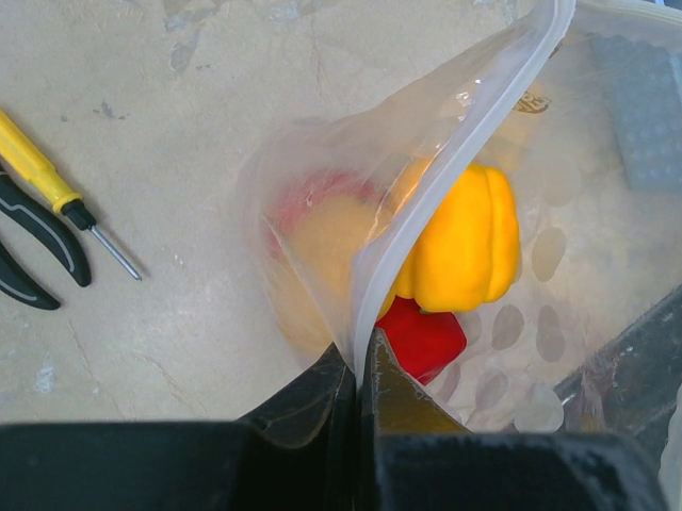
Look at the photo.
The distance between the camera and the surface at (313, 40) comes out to 33 cm.
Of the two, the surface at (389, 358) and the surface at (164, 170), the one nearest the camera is the surface at (389, 358).
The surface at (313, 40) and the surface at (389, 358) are 29 cm apart.
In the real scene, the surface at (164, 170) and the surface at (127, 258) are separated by 7 cm, point to point.
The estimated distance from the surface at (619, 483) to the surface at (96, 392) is 38 cm.
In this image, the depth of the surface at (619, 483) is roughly 3 cm.
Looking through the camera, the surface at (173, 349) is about 35 cm away.
